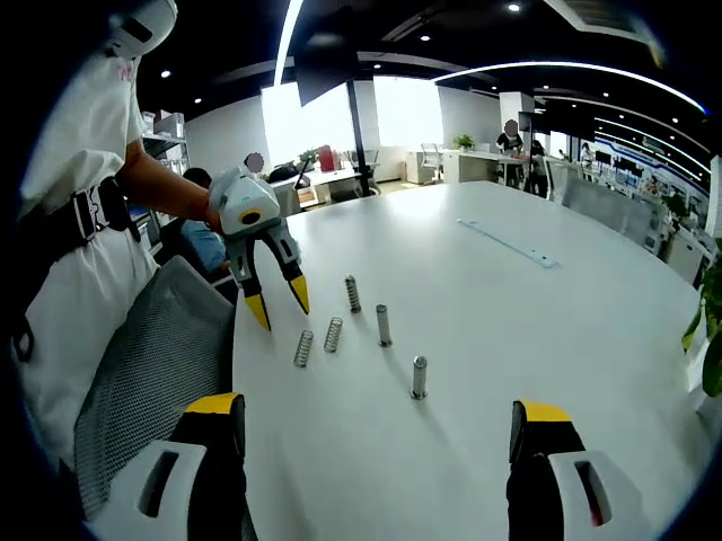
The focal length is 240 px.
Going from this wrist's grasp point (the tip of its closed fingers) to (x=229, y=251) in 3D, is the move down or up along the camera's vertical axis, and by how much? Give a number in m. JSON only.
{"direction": "up", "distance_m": 0.110}

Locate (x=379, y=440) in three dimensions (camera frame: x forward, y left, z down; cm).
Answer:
(19.2, -0.7, 14.1)

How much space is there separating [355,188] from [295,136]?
218.1 cm

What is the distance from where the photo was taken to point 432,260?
0.45 meters

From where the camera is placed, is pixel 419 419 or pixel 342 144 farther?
pixel 342 144

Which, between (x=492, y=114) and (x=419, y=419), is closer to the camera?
(x=419, y=419)

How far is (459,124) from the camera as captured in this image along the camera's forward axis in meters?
4.21

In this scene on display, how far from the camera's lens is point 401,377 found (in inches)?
9.84

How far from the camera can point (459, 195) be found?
843 millimetres

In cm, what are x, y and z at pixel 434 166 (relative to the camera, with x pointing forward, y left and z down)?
(395.1, -117.5, -230.6)

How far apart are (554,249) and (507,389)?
42.2 cm

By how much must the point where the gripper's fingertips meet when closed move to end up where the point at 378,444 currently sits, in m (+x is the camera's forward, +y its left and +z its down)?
(0.063, -0.002, 0.082)

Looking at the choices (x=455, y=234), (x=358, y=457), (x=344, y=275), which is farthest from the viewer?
(x=455, y=234)

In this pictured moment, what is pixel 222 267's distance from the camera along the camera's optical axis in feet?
2.93

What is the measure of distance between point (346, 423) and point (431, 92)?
5717 millimetres

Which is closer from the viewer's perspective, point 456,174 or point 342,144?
point 456,174

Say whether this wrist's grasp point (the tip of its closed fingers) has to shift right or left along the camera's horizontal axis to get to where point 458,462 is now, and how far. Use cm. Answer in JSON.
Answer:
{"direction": "right", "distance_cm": 7.2}

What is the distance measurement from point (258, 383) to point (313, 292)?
18.9 centimetres

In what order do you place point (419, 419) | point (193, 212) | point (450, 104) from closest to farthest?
1. point (419, 419)
2. point (193, 212)
3. point (450, 104)

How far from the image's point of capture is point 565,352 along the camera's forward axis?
8.98 inches

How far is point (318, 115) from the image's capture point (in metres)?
3.36

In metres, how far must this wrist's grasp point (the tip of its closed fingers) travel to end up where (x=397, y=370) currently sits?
0.14

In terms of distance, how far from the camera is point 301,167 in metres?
2.80

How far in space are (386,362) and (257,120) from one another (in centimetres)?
458.9

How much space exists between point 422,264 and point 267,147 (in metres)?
4.29

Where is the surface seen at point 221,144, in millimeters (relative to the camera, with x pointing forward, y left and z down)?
(3033, 2659, -2559)

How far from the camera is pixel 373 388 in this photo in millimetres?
241
